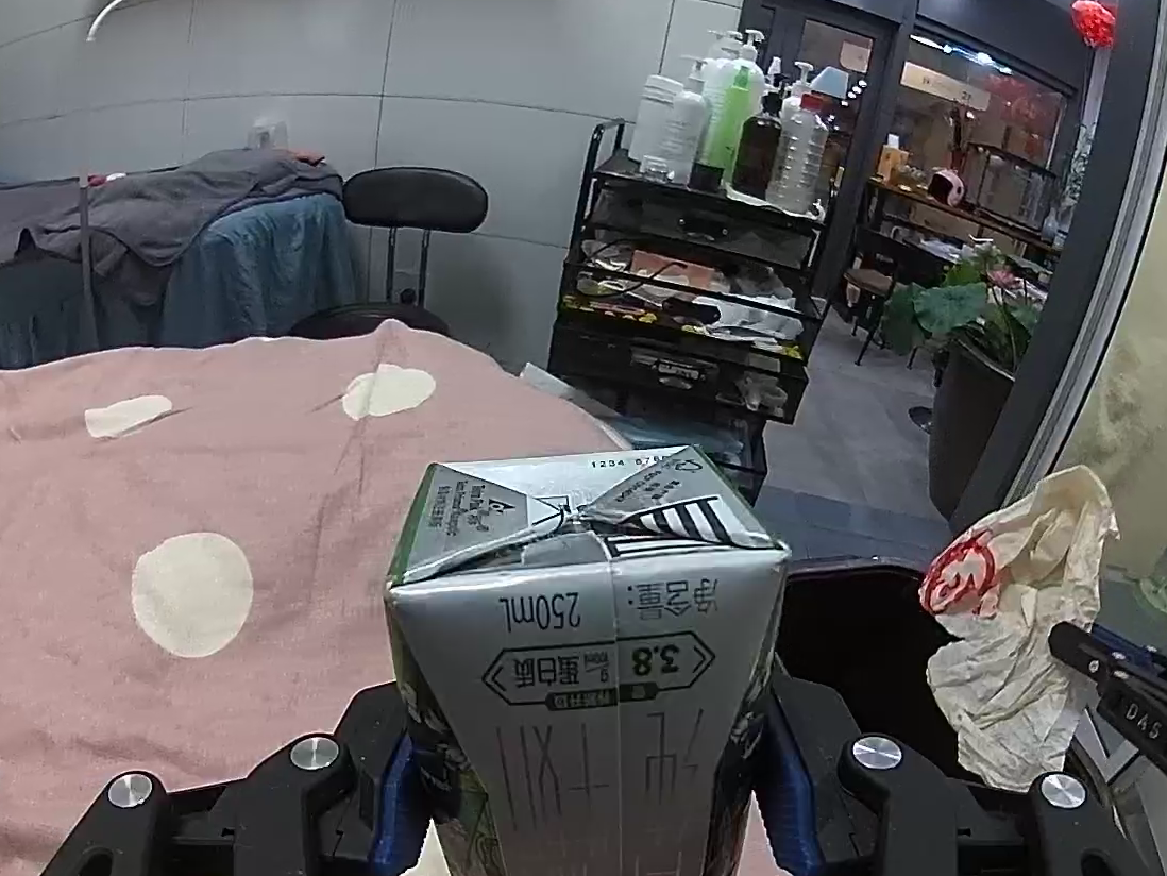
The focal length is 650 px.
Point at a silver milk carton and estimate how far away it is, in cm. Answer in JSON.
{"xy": [581, 611], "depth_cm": 7.3}
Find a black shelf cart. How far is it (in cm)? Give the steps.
Location: (652, 352)
Opposite edges: (567, 249), (806, 369)
Size in the image = sqrt((806 - 567)**2 + (369 - 249)**2) = 267 px
Physical size ~ 35.0 cm
Depth = focal length * physical size / size in the image = 650 * 35.0 / 267 = 85.2 cm
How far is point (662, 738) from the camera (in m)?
0.08
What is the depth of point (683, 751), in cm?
8.0
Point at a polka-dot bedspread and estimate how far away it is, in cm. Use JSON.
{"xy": [79, 554], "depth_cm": 26.8}
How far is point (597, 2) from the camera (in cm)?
108.9
